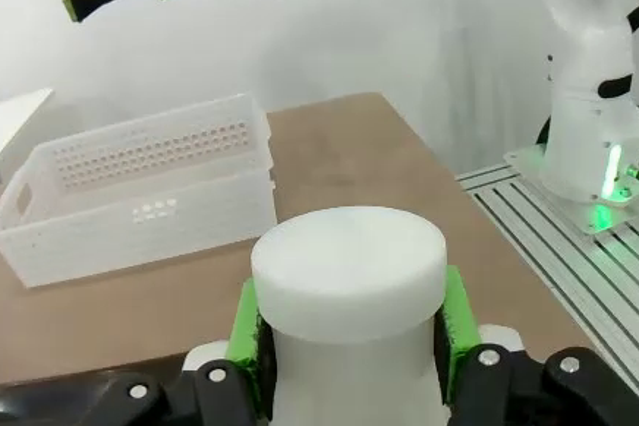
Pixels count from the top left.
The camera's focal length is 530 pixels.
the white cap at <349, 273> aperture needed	5 cm
